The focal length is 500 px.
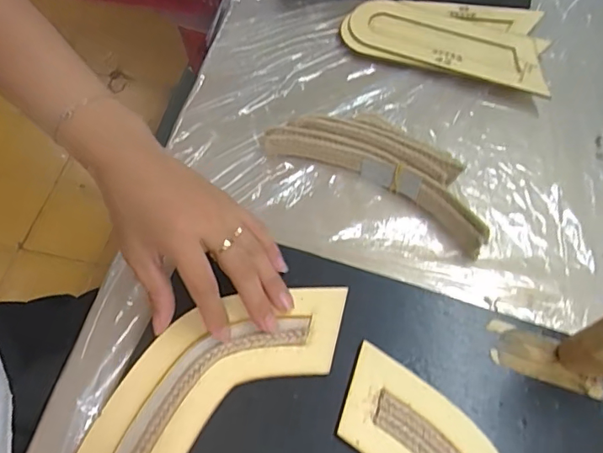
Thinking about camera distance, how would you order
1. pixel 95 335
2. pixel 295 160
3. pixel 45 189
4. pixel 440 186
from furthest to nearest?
pixel 45 189 → pixel 295 160 → pixel 440 186 → pixel 95 335

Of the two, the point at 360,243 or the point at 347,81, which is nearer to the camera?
the point at 360,243

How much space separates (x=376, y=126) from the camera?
435 millimetres

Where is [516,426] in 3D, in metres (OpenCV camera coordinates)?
(0.135, 0.126, 0.320)

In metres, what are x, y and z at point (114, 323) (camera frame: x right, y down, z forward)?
(-0.139, 0.072, 0.369)

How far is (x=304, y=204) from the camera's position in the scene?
1.390ft

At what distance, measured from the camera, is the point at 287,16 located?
54.7cm

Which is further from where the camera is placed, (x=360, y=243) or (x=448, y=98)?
(x=448, y=98)

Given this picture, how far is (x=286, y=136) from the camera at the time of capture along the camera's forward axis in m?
0.43

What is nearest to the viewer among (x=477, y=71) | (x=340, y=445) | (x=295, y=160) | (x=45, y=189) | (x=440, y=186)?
(x=340, y=445)

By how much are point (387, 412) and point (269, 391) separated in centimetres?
7.6

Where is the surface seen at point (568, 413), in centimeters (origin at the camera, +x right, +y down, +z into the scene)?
(17.1, 12.0, 32.7)

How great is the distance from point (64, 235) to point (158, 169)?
103.8 cm

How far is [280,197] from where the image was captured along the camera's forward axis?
0.42 meters

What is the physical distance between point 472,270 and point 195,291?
8.40 inches

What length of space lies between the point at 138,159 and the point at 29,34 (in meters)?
0.10

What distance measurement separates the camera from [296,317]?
34.7cm

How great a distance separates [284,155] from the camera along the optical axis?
17.71 inches

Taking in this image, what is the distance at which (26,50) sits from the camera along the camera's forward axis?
319mm

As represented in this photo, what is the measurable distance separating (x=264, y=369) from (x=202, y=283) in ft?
0.23

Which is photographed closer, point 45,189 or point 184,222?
point 184,222

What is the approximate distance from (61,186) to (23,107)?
3.461 feet

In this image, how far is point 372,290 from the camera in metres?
0.36
